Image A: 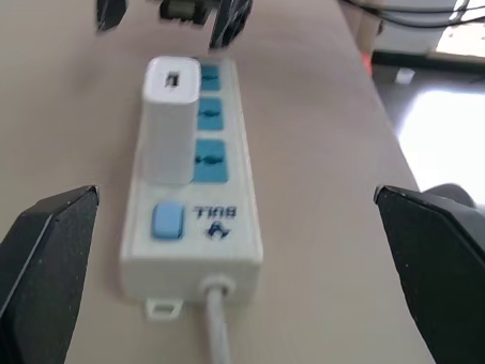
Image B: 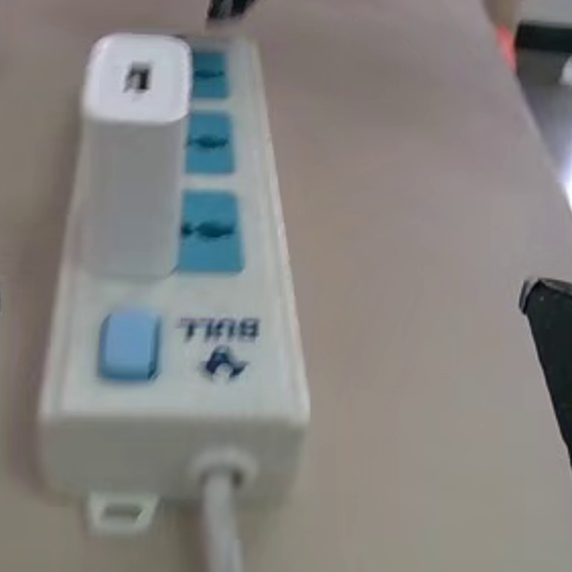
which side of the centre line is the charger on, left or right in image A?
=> Left.
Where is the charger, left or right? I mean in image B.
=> Left.
